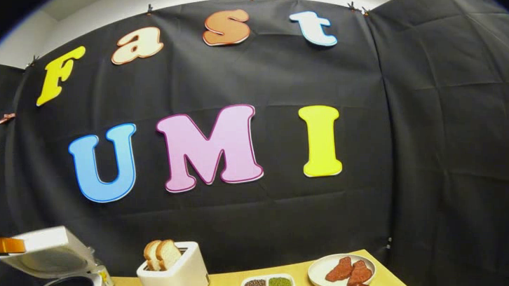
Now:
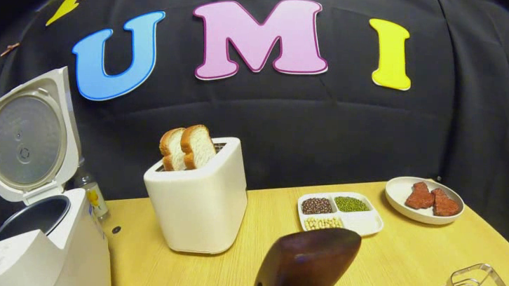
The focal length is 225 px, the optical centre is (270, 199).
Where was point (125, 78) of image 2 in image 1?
[115, 186]
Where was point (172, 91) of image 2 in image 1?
[151, 198]
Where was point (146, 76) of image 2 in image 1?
[131, 187]
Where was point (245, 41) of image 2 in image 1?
[198, 156]
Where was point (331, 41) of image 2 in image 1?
[266, 143]
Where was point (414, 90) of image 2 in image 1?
[346, 170]
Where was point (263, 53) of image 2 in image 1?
[212, 167]
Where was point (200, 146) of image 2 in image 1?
[168, 254]
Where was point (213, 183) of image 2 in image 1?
[177, 278]
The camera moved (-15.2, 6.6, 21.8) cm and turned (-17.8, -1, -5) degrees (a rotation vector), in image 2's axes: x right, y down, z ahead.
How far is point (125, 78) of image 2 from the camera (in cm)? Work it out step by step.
In image 1: (115, 186)
Lens distortion: too large to triangulate
Depth ≈ 42.8 cm
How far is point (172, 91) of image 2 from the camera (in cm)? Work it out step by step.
In image 1: (151, 198)
Lens distortion: too large to triangulate
Depth ≈ 49.1 cm
